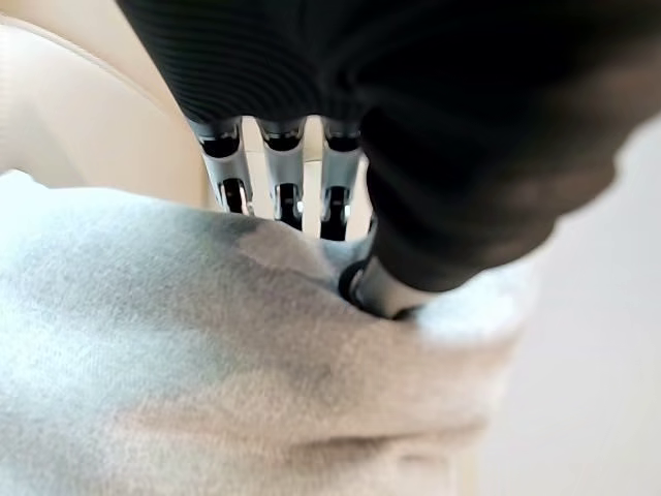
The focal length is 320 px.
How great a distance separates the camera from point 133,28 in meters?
0.065

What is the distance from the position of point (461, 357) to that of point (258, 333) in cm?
6.6

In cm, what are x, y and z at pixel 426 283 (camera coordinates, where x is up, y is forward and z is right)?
(-0.4, 8.2, 2.2)

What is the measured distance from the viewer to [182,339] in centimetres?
10.4

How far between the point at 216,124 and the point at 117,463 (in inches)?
4.13

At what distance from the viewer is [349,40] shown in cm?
5.2

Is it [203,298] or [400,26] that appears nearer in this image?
[400,26]

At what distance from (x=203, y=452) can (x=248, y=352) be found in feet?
0.101

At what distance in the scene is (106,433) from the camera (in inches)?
3.77

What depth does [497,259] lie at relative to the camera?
0.070 metres

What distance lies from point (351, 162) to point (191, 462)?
0.389ft

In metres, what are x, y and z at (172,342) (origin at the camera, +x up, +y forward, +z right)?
(-0.024, 0.104, -0.052)

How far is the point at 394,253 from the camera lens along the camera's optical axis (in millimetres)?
78

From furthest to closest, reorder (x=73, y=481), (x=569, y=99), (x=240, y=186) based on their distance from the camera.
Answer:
(x=240, y=186) → (x=73, y=481) → (x=569, y=99)

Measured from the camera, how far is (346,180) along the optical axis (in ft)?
0.482

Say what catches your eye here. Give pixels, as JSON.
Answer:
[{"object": "grey cloth", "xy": [208, 362]}]

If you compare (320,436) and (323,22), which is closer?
(323,22)

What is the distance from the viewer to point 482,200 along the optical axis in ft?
0.190
